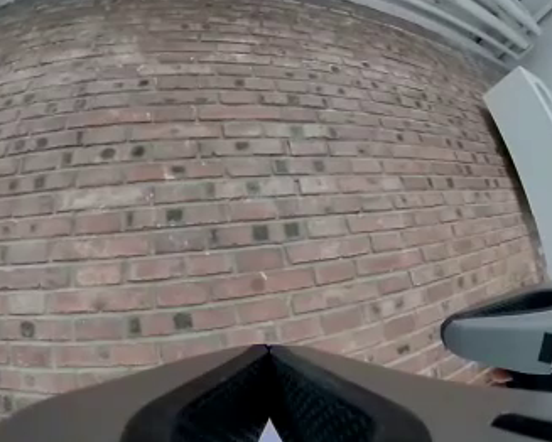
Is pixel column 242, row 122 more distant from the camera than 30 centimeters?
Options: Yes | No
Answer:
Yes
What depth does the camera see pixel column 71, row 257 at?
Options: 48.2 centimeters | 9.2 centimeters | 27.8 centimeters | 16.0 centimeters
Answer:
48.2 centimeters
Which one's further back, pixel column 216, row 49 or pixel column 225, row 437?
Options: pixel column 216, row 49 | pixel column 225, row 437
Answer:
pixel column 216, row 49
